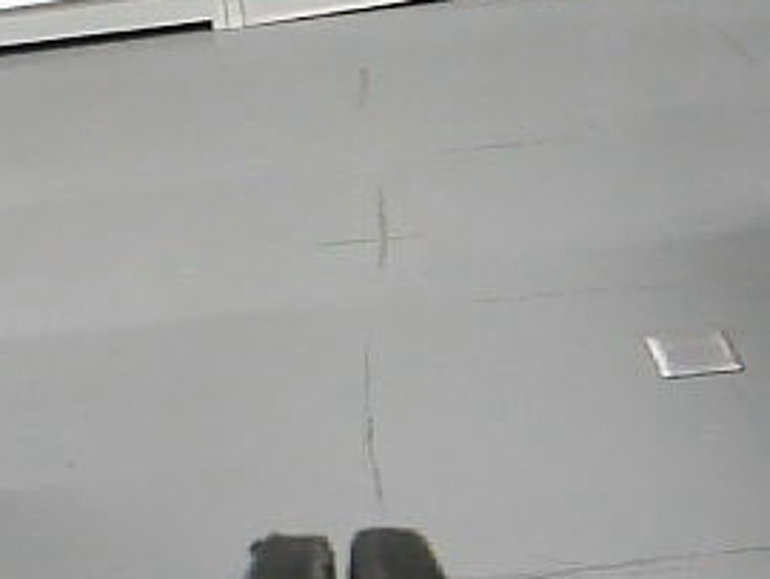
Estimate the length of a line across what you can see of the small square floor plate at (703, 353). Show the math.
True size ≈ 11.5 cm
Edges: (652, 357), (734, 352)
Apparent size = sqrt((734 - 652)^2 + (357 - 352)^2) = 82 px
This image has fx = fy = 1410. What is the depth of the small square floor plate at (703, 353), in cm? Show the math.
Depth = focal length * true size / apparent size = 1410 * 11.5 / 82 = 197.7 cm
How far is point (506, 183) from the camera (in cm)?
267.5
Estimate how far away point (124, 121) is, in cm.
331.8
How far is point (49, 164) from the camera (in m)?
3.12
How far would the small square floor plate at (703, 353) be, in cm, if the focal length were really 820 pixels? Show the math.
Depth = focal length * true size / apparent size = 820 * 11.5 / 82 = 115.0 cm
